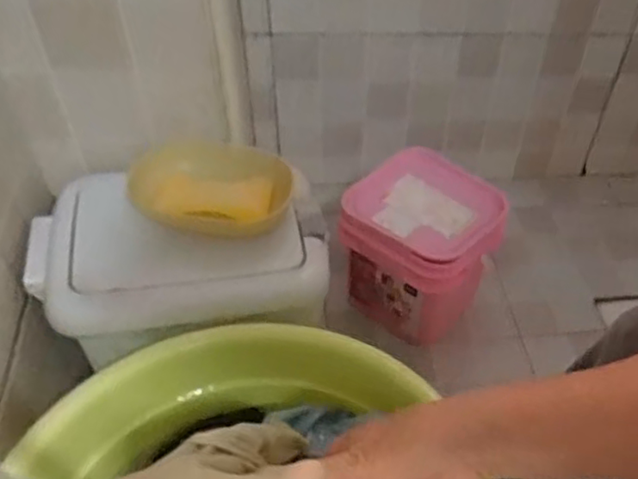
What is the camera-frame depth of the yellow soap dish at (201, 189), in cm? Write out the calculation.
Edges: (127, 176), (291, 199)
True span across the line of sight: about 16.0 cm
Span in the image = sqrt((291 - 127)^2 + (199 - 176)^2) = 166 px
Focal length: about 640 px
Distance from the camera = focal length * true span / span in the image = 640 * 16.0 / 166 = 61.7 cm
